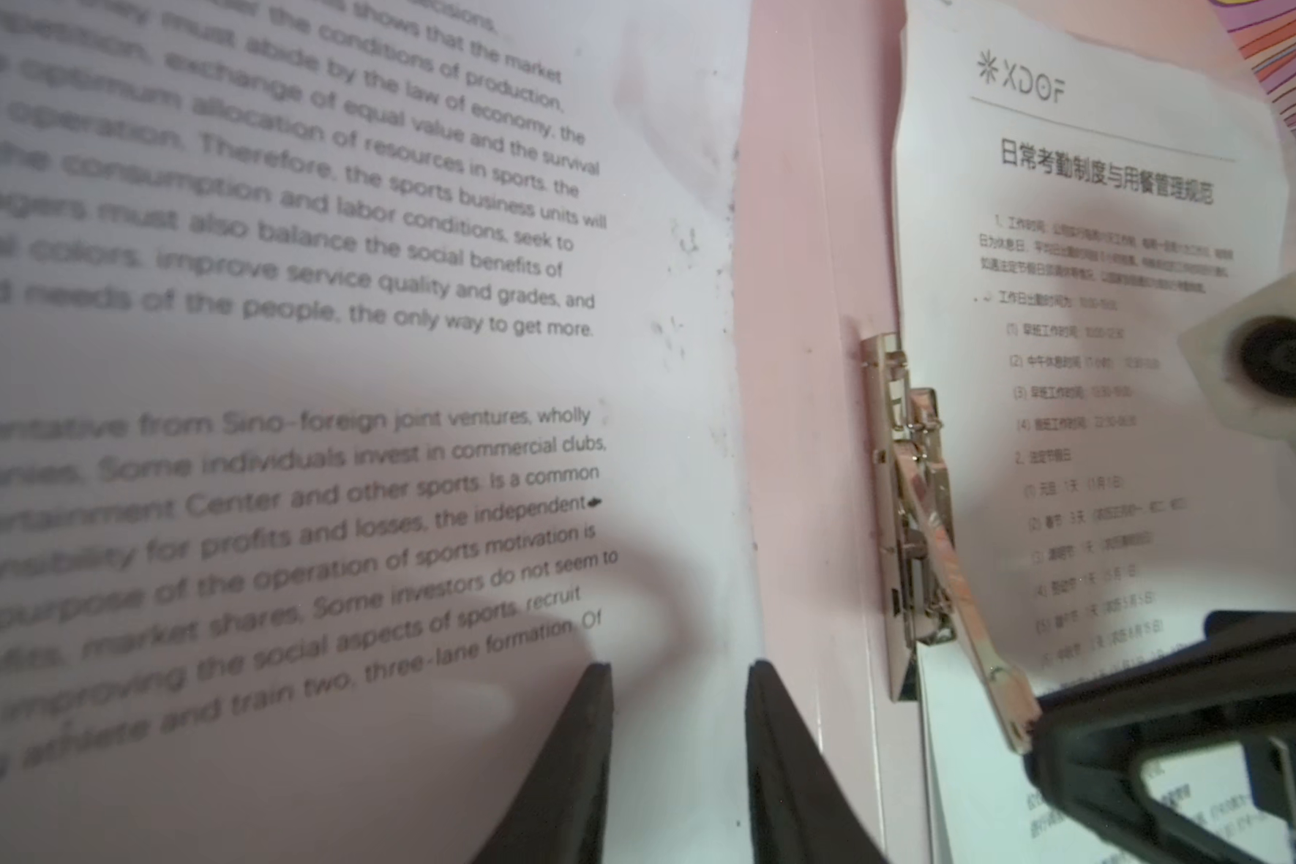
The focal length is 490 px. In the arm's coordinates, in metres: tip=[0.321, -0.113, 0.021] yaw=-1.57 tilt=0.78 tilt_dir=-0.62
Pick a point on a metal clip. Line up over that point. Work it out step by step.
Metal clip: at (932, 612)
Spot straight below the gripper: (640, 682)
Offset right in the image ≈ 0.090 m
Offset up in the image ≈ 0.004 m
Image right, in the arm's axes = (cos(yaw), sin(yaw)) = (cos(-1.57), sin(-1.57)) = (0.001, -1.000)
Image up, in the arm's axes = (-sin(yaw), cos(yaw)) = (1.000, 0.001)
Move = offset right * image right + offset up * image up = 0.090 * (0.001, -1.000) + 0.004 * (1.000, 0.001) = (0.004, -0.090) m
New position = tip + move = (0.321, -0.113) + (0.004, -0.090) = (0.325, -0.203) m
Length of the move = sqrt(0.004^2 + (-0.090)^2) = 0.090 m
Lined up to begin with (within 0.02 m)? 0.090 >= 0.02, so no
